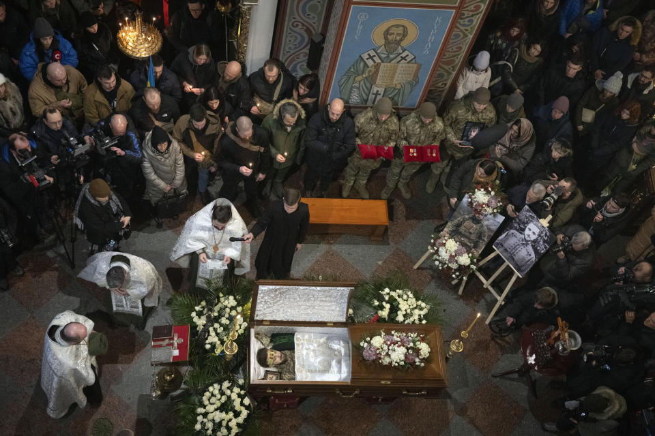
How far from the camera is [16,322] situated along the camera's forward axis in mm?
7109

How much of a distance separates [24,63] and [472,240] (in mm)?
6668

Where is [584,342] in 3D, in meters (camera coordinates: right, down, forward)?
(3.60, 1.75, 7.78)

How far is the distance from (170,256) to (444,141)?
473cm

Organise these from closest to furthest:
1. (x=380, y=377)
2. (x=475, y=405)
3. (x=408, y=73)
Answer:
(x=380, y=377) → (x=475, y=405) → (x=408, y=73)

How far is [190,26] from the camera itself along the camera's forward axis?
8.91 metres

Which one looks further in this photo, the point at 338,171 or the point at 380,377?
the point at 338,171

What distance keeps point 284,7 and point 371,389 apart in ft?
18.6

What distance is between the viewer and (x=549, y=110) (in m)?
8.86

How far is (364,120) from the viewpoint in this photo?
26.8 feet

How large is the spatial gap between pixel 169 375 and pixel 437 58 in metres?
5.96

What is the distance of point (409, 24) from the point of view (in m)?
8.05

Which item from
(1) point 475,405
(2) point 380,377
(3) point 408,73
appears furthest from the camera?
(3) point 408,73

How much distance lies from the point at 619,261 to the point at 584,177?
181cm

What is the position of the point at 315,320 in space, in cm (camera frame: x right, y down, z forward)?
(-14, 120, 648)

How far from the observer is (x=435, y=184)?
9438 millimetres

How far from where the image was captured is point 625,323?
7.12 meters

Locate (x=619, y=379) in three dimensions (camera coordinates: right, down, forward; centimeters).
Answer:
(348, 192, 659)

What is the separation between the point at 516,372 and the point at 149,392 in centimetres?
487

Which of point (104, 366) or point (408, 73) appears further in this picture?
point (408, 73)

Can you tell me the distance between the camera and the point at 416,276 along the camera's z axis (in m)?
8.43

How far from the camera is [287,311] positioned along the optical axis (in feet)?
21.3

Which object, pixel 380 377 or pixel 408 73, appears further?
pixel 408 73
